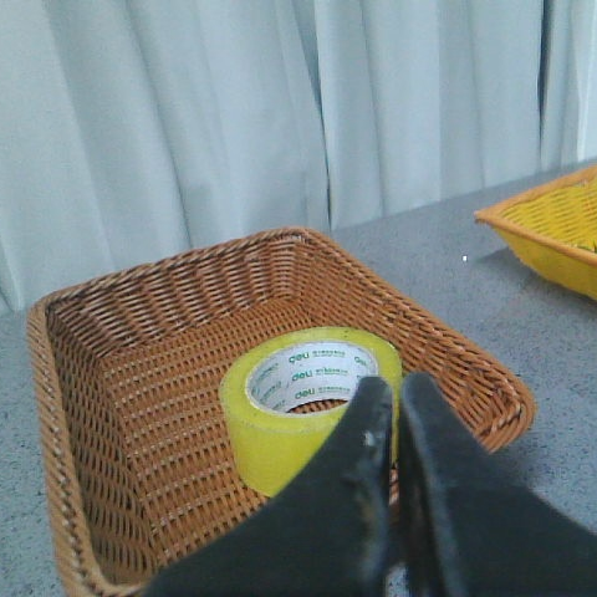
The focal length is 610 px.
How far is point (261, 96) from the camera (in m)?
0.615
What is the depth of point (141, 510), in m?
0.352
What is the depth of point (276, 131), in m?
0.636
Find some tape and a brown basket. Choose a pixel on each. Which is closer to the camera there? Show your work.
Tape: pixel (302, 367), depth ≈ 40.8 cm
Brown basket: pixel (133, 347), depth ≈ 50.6 cm
Compare the depths: 40.8 < 50.6
Answer: tape
